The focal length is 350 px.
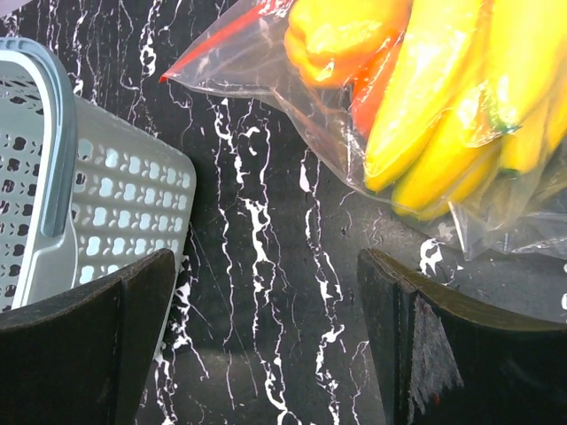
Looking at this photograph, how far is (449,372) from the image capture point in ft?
0.248

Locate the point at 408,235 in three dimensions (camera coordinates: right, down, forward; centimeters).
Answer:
(10.0, 1.6, 27.9)

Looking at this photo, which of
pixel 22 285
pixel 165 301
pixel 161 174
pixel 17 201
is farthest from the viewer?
pixel 17 201

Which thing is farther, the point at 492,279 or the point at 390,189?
the point at 492,279

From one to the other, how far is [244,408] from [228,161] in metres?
0.239

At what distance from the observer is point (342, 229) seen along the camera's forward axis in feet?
0.989

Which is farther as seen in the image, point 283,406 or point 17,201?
point 17,201

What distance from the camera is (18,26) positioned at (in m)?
0.552

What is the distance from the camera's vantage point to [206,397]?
340 mm

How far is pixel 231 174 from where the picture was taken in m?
0.355

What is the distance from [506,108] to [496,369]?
0.139 m

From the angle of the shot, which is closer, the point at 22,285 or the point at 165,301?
the point at 165,301

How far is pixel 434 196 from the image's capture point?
0.203 m

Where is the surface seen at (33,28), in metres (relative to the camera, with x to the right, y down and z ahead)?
(-0.389, -0.290, 0.534)

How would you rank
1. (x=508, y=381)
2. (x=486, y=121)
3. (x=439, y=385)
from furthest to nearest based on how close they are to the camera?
(x=486, y=121) → (x=439, y=385) → (x=508, y=381)

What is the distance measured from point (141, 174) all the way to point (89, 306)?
218mm

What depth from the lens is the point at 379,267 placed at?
12.5cm

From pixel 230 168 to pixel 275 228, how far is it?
0.081 m

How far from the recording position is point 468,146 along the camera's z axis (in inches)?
6.77

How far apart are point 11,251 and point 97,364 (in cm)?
36.0

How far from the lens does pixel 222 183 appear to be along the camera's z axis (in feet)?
1.173

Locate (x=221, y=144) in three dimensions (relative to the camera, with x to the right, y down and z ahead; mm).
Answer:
(-65, -74, 363)

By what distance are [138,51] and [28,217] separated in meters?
0.234
